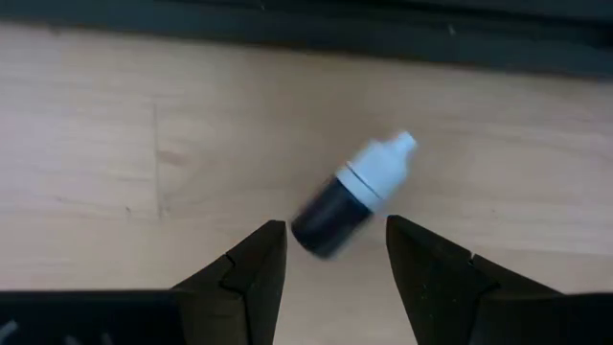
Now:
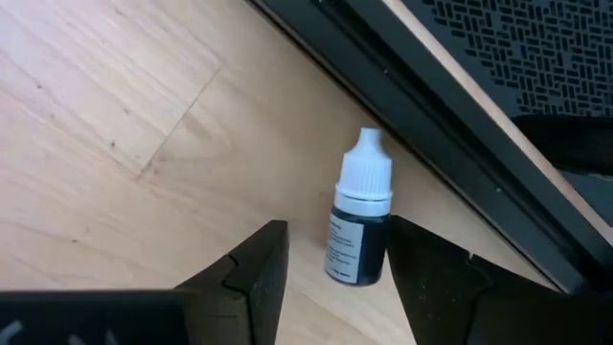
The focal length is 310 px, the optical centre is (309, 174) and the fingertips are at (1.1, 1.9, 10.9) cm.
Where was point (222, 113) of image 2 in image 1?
[189, 134]
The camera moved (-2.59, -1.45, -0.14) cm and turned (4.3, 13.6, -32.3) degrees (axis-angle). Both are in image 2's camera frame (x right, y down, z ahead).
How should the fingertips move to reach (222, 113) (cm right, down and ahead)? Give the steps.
Match in image 1: (189, 134)
Lens distortion: small
Without the rotation = (189, 134) rotated by (-4.3, -13.6, 32.3) degrees = (141, 68)
Shift in x = 141 - 222 = -81 px
Pixels from centre = 141 - 309 = -168 px
Depth = (focal length × move right - pixels from centre × move ahead) / shift = (310 × (-2.59) - (-168) × (-0.14)) / (-81) = (-802.9 - 23.52) / (-81) = -826.42 / (-81) = 10.2 cm
Right of the camera = (x - centre x) × depth / focal length = (222 - 309) × 10.2 / 310 = -2.9 cm
Down from the camera = (y - centre y) × depth / focal length = (113 - 174) × 10.2 / 310 = -2.0 cm
Offset = (right, down, depth) - fingertips = (-2.9, -2.0, 10.2) - (1.1, 1.9, 10.9) = (-4.0, -3.9, -0.7) cm
Is that point where the fingertips would close? no
